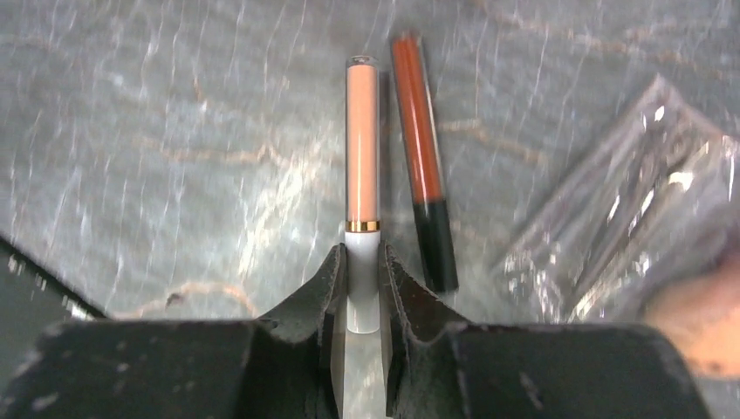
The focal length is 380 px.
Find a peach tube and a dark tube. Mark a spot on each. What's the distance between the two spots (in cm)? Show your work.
Peach tube: pixel (363, 80), depth ≈ 13.8 cm
Dark tube: pixel (409, 69), depth ≈ 14.5 cm
Gap across the image ≈ 1.9 cm
Depth gap = 14.5 − 13.8 = 0.7 cm
Distance = √(gap across the image² + depth gap²) = √(1.9² + 0.7²) = 2.0 cm
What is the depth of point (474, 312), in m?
0.16
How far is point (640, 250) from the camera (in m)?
0.14
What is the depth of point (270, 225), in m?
0.17
